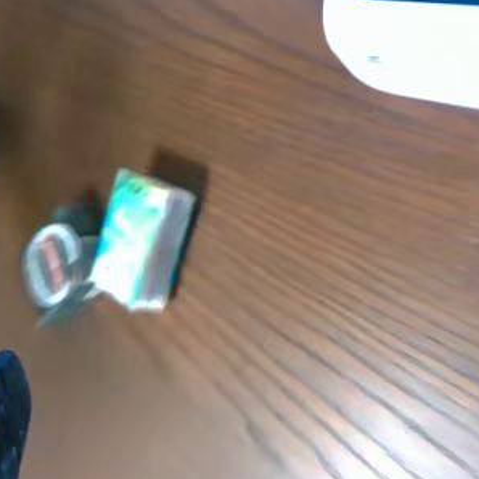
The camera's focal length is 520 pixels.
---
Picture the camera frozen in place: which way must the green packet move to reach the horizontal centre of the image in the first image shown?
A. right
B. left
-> A
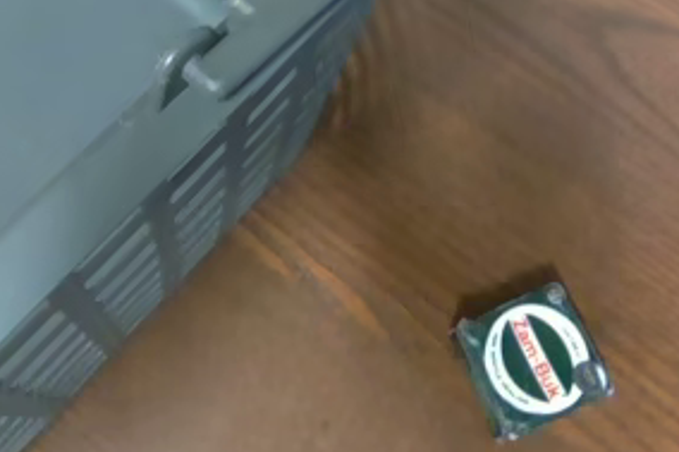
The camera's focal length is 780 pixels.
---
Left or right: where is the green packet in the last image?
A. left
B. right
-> B
